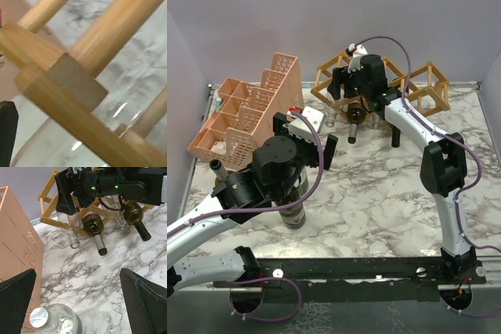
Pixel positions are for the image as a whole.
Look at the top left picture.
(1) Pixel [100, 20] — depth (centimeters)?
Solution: 11.2 cm.
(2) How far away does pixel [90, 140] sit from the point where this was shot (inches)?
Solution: 4.4 in.
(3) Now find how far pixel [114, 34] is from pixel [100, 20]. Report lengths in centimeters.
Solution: 0.6 cm.
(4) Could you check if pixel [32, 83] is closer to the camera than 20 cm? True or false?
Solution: True.
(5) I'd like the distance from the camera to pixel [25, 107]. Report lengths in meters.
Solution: 0.371 m.
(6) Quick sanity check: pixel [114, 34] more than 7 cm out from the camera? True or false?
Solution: True.
